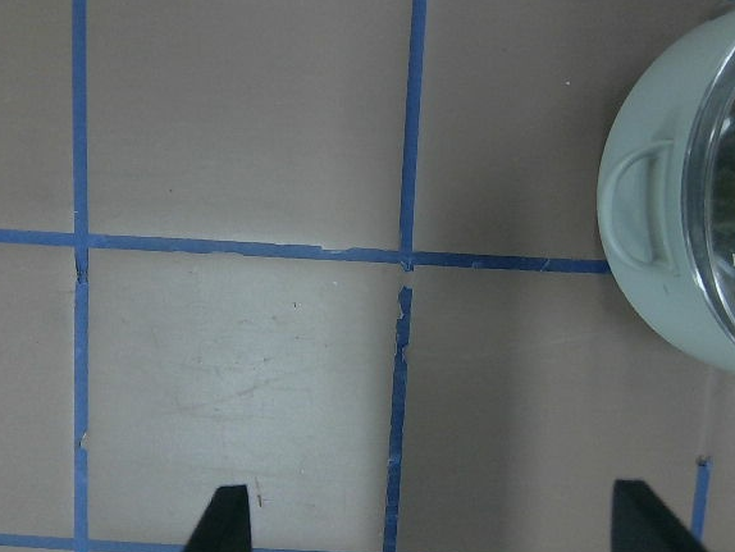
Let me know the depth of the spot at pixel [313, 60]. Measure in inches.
About 16.6 in.
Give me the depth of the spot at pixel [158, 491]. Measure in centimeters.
About 45.6 cm.
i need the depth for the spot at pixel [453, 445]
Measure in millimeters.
About 448 mm.
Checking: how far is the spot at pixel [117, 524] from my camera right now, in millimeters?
About 459 mm.
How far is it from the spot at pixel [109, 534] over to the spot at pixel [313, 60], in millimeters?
About 389 mm.
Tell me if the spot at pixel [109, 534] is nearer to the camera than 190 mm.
No.
